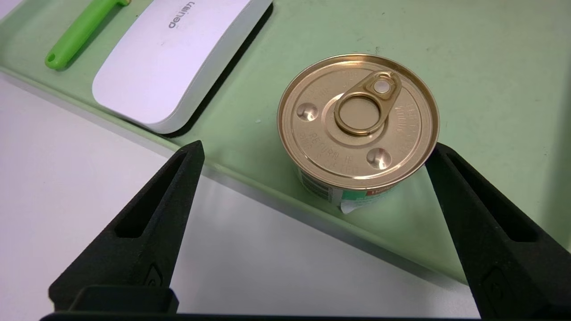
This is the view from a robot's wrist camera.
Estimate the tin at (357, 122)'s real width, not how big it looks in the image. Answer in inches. 2.5 in
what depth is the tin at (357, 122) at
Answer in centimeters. 11.3 cm
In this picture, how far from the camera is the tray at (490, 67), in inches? 6.5 in
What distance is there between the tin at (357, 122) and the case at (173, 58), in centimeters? 10.6 cm
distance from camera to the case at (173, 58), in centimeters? 15.4 cm
